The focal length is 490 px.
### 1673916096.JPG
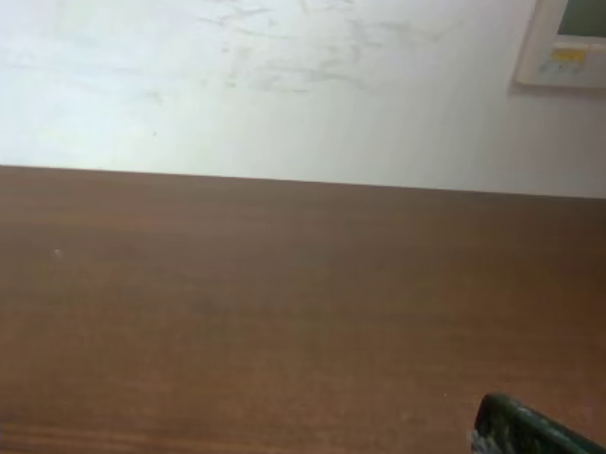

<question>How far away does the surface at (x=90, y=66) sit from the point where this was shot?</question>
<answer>54.0 centimetres</answer>
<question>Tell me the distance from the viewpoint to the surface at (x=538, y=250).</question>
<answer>55.0 centimetres</answer>
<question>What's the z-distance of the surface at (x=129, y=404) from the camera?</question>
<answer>29.3 centimetres</answer>
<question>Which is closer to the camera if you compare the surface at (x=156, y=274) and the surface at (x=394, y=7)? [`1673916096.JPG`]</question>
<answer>the surface at (x=156, y=274)</answer>
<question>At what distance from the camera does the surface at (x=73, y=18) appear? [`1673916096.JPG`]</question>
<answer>51.5 centimetres</answer>
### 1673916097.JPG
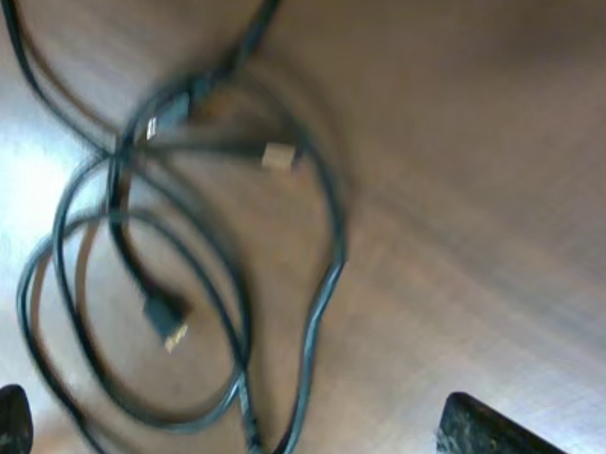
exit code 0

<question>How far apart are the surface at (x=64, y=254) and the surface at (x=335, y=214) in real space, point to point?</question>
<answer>16.8 centimetres</answer>
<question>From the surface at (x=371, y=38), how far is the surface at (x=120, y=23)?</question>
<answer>12.6 centimetres</answer>
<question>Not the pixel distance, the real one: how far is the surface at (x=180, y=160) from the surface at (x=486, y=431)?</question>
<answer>18.3 centimetres</answer>
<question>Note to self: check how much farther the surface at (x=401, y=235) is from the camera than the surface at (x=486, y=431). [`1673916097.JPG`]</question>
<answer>11.1 centimetres</answer>
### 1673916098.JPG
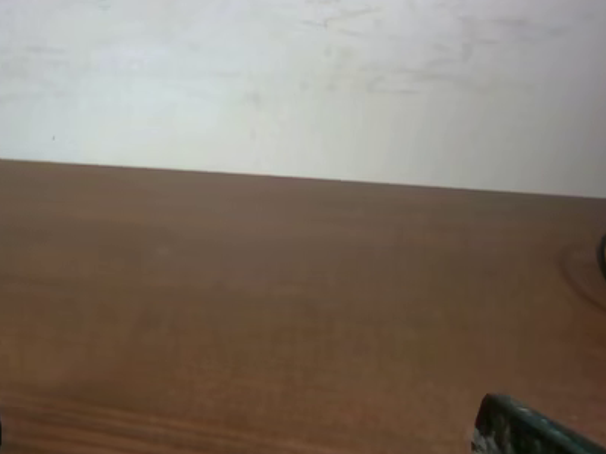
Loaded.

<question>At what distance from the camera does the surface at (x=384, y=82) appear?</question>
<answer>57.8 centimetres</answer>
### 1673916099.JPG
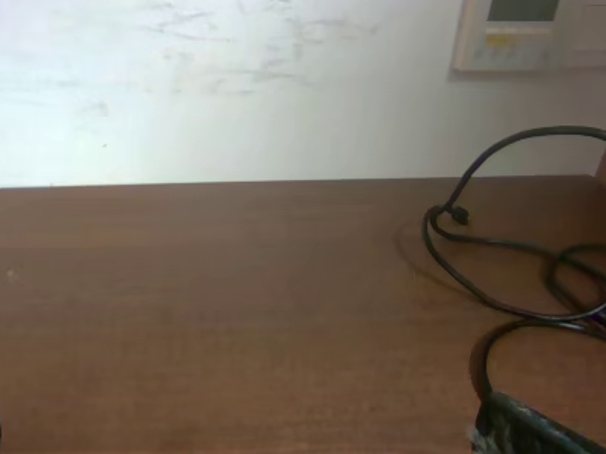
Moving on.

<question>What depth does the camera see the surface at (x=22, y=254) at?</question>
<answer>44.2 centimetres</answer>
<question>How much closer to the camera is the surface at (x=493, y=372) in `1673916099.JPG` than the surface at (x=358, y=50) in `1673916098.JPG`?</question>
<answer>20.0 centimetres</answer>
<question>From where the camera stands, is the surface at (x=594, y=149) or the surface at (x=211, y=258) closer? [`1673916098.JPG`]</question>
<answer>the surface at (x=211, y=258)</answer>
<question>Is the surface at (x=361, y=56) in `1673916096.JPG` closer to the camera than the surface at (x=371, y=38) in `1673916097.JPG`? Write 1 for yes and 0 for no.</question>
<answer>0</answer>
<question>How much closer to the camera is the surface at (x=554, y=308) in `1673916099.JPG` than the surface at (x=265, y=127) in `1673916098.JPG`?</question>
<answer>16.3 centimetres</answer>
